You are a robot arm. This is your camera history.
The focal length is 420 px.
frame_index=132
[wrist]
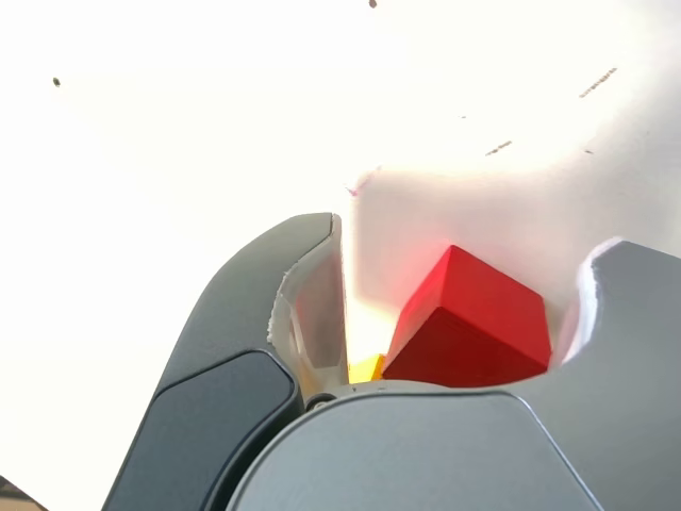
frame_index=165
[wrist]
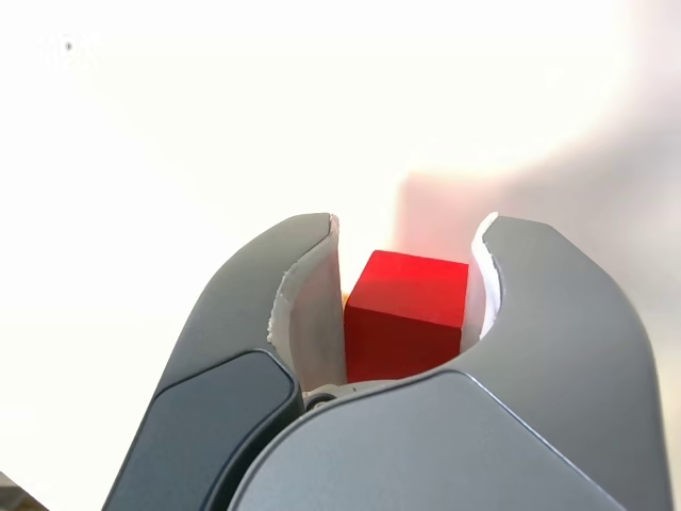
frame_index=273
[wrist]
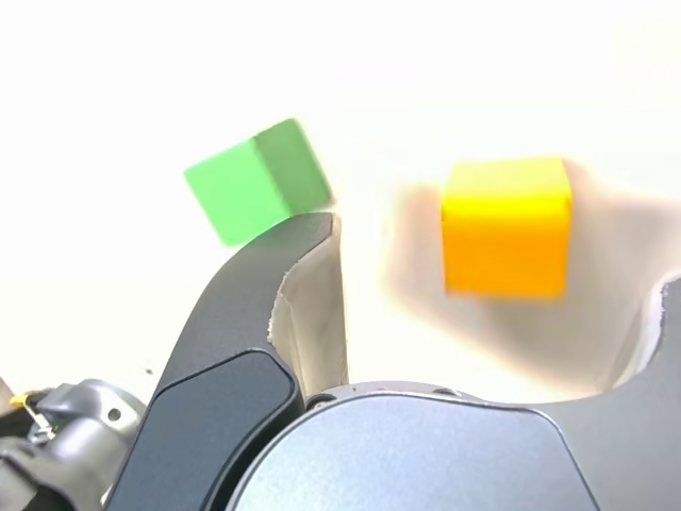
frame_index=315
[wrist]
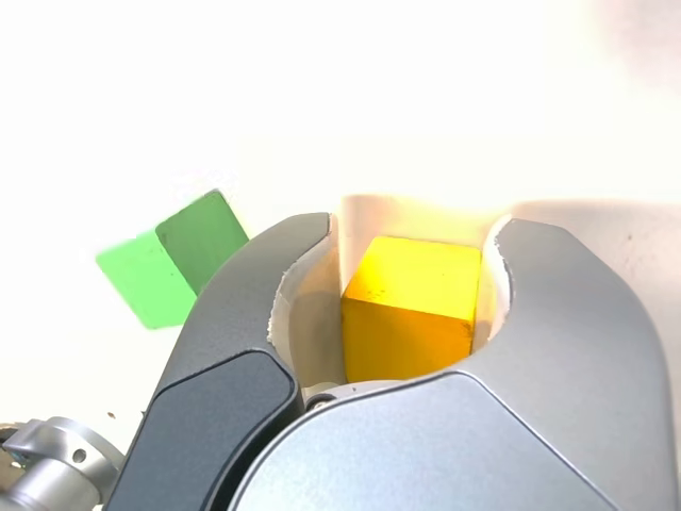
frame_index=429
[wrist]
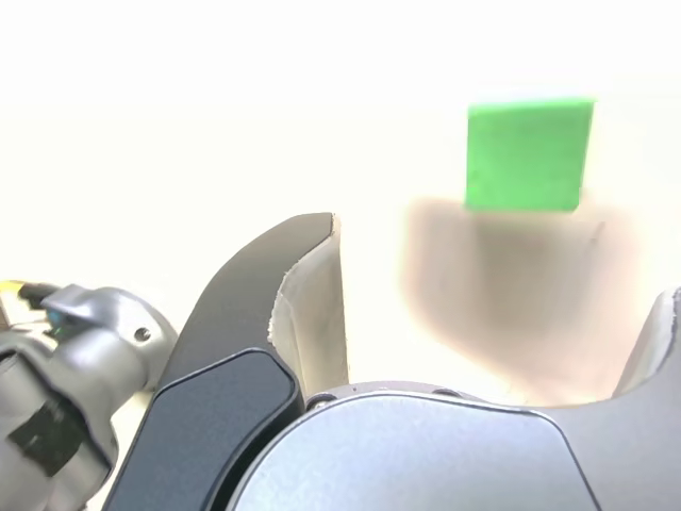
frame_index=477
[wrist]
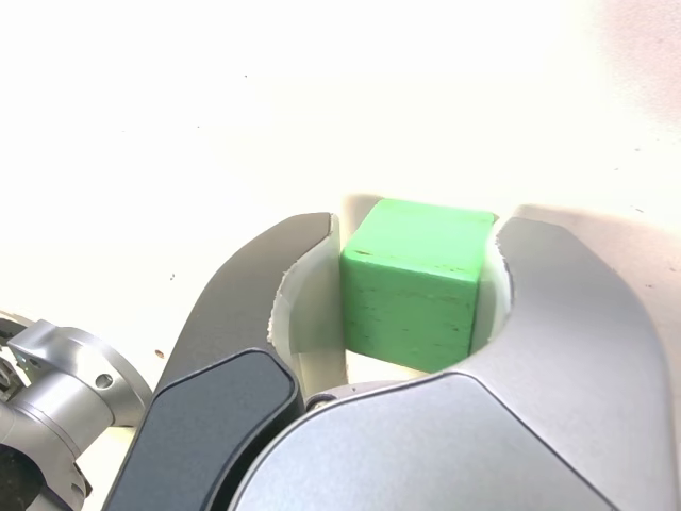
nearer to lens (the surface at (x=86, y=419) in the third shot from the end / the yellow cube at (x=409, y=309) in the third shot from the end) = The yellow cube at (x=409, y=309) in the third shot from the end
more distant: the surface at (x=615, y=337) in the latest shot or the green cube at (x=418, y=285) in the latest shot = The green cube at (x=418, y=285) in the latest shot
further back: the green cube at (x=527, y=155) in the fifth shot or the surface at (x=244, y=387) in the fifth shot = The green cube at (x=527, y=155) in the fifth shot
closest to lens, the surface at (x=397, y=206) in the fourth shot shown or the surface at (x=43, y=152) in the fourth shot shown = The surface at (x=397, y=206) in the fourth shot shown
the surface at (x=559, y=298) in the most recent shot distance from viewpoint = 7.4cm
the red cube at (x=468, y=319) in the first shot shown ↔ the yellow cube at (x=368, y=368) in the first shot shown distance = 8.0cm
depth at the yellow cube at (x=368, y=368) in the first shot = 18.9cm
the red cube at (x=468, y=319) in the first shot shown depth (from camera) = 12.0cm
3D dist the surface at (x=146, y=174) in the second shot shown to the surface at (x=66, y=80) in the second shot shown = 6.3cm
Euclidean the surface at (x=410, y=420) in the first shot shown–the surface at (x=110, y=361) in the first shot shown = 28.2cm
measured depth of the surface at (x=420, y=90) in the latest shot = 12.6cm
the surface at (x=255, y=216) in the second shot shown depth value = 22.0cm
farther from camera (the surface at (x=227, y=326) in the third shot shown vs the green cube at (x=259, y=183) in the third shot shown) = The green cube at (x=259, y=183) in the third shot shown
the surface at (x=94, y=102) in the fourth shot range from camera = 17.6cm
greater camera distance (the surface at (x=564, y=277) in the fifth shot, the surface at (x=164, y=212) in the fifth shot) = The surface at (x=164, y=212) in the fifth shot
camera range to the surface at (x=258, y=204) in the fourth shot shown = 17.2cm
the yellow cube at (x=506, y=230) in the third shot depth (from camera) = 13.6cm
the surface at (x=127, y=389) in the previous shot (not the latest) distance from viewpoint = 30.7cm
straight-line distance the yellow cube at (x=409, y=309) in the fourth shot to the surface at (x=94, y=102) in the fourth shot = 15.9cm
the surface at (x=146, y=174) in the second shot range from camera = 23.2cm
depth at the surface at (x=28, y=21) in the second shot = 21.5cm
